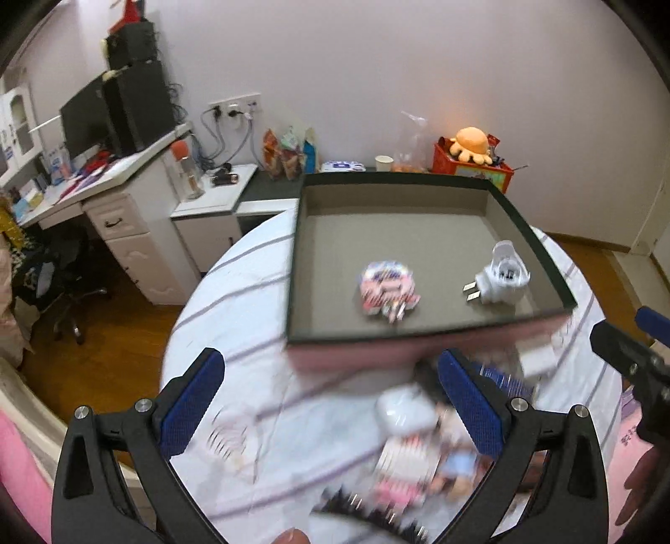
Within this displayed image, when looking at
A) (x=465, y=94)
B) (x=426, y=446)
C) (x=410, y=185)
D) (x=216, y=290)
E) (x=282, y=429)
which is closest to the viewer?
(x=426, y=446)

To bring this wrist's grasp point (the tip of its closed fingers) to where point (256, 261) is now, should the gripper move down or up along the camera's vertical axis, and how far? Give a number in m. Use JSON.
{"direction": "up", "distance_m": 0.052}

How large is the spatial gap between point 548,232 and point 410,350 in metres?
1.893

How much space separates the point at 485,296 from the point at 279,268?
0.738ft

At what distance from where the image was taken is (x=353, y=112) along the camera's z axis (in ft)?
3.063

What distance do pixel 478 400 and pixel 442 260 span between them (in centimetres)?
23.9

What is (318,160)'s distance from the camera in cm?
102.0

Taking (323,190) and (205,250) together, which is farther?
(205,250)

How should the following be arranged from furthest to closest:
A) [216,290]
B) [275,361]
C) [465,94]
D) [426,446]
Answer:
1. [465,94]
2. [216,290]
3. [275,361]
4. [426,446]

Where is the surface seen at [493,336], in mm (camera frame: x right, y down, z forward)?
(139, 51, 181)

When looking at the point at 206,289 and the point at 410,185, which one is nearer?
the point at 206,289

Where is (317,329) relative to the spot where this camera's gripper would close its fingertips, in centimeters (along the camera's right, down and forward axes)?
(-1.0, 1.5, 10.3)

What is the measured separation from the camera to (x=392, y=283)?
23.3 centimetres

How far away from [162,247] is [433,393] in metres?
1.036

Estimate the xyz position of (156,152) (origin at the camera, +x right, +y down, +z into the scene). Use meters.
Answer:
(-0.666, -0.475, 0.749)

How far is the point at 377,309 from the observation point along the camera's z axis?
0.757 ft

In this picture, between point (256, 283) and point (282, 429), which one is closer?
point (282, 429)

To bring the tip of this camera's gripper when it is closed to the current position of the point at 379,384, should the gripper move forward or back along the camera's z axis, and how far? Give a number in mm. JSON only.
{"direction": "forward", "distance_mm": 68}

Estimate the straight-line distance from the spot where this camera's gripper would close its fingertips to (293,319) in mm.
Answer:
66

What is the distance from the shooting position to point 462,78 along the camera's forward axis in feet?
2.431

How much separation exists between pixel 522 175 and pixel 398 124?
0.772m

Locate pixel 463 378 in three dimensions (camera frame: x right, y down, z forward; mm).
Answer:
(52, 40, 84)

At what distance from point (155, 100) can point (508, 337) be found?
1270mm

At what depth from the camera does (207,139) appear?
39.92 inches

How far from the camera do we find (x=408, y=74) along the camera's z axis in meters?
0.777

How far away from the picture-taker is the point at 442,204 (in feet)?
1.113

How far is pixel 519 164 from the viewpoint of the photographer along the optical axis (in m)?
0.994
